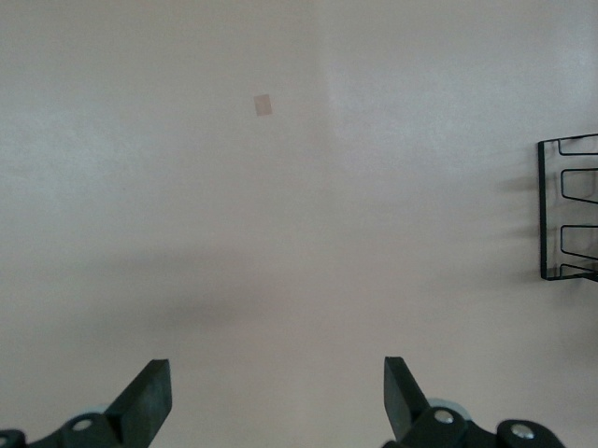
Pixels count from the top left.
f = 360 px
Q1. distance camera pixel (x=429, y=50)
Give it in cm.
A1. Roughly 54.6 cm

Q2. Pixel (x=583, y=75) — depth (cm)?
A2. Roughly 55.4 cm

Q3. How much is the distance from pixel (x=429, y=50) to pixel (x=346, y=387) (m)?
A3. Roughly 0.560 m

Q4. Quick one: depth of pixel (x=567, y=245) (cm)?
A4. Roughly 58.9 cm

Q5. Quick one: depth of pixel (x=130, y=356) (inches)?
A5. Roughly 23.7 in

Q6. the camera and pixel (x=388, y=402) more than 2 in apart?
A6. Yes

